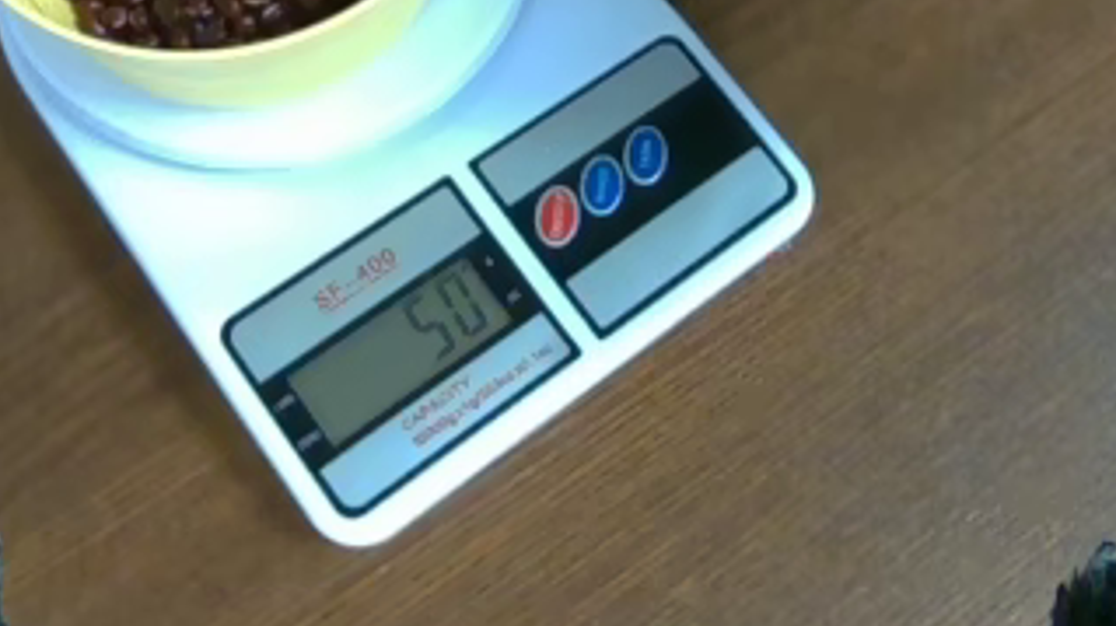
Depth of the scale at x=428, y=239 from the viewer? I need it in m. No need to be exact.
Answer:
It's about 0.28 m away.
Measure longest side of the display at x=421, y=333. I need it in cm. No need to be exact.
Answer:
Somewhere around 5 cm.
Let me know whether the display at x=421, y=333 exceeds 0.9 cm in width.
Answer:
yes
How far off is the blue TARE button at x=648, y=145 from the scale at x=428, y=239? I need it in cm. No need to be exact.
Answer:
About 6 cm apart.
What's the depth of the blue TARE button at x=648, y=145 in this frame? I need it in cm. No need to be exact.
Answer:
30 cm from the camera.
